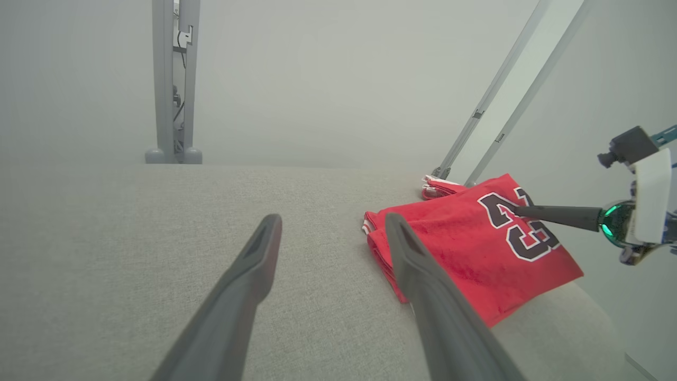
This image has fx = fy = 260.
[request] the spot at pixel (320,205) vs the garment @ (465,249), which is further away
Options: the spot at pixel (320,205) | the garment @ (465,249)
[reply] the spot at pixel (320,205)
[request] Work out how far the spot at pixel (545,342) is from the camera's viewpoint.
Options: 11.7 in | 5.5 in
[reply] 11.7 in
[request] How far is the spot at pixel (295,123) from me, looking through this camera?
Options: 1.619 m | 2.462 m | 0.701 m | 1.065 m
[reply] 0.701 m
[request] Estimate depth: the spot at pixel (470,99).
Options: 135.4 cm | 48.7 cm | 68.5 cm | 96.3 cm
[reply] 96.3 cm
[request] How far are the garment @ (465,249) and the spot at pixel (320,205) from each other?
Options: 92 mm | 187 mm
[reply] 187 mm
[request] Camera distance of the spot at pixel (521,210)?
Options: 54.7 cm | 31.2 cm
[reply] 31.2 cm
